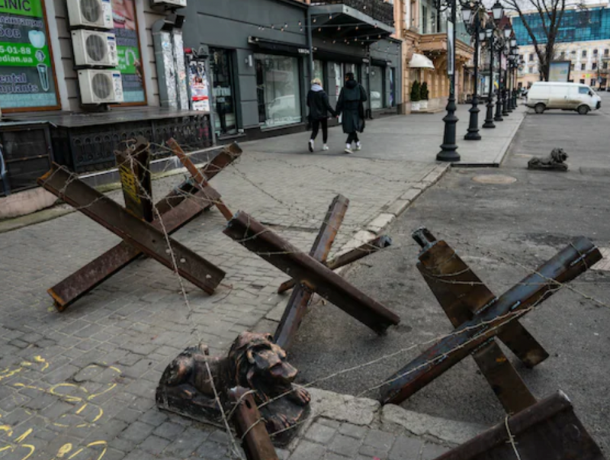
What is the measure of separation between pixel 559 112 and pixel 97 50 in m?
37.6

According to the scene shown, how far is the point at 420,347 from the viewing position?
3766 mm

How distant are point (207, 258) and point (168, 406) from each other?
2.91m

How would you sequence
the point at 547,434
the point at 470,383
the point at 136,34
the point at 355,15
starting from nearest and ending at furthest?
the point at 547,434 < the point at 470,383 < the point at 136,34 < the point at 355,15

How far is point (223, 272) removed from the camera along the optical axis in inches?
180

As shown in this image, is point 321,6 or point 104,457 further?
point 321,6

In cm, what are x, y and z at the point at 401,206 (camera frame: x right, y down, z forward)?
(154, -38, 794)

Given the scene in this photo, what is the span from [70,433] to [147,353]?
894 millimetres

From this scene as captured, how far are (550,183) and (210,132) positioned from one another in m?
7.87

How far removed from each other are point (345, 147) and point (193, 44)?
5.19 meters

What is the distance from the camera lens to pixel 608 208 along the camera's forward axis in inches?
311

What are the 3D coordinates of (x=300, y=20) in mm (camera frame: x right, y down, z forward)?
(-167, -8310, 19781)

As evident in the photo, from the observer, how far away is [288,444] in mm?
2684

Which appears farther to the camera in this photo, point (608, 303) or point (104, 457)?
point (608, 303)

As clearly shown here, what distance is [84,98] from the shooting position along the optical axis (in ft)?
34.1

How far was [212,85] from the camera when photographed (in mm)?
15352

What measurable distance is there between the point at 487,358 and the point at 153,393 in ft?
6.71

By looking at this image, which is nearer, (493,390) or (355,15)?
(493,390)

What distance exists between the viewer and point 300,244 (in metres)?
6.15

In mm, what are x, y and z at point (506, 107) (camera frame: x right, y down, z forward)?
(14611, -8839, 36031)

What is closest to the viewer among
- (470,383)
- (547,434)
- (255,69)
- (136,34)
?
(547,434)

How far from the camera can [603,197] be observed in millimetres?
8727

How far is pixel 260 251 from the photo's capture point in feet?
10.6
